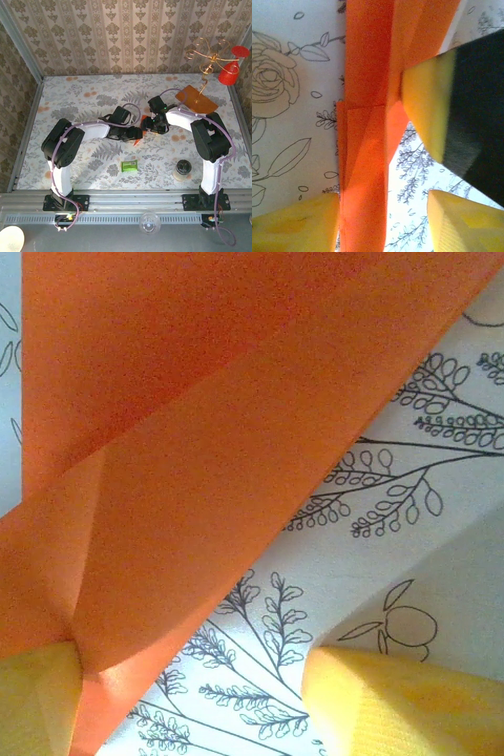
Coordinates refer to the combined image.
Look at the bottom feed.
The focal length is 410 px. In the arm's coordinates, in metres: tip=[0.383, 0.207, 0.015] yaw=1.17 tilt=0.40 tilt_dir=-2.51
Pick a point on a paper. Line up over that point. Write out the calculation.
Paper: at (203, 441)
Where the gripper would land: (208, 648)
Gap right in the picture: about 0.003 m
Gap up in the picture: about 0.050 m
Picture right, in the arm's axes = (cos(yaw), sin(yaw)) = (cos(1.17), sin(1.17)) = (0.390, 0.921)
Picture up, in the arm's axes = (-sin(yaw), cos(yaw)) = (-0.921, 0.390)
Move = gap right * picture right + gap up * picture up = 0.003 * (0.390, 0.921) + 0.050 * (-0.921, 0.390) = (-0.045, 0.022) m
Goal = tip + move = (0.383, 0.207) + (-0.045, 0.022) = (0.338, 0.229) m
Distance to move = sqrt((-0.045)^2 + 0.022^2) = 0.050 m
Lined up before the move (within 0.02 m)? 0.050 >= 0.02, so no
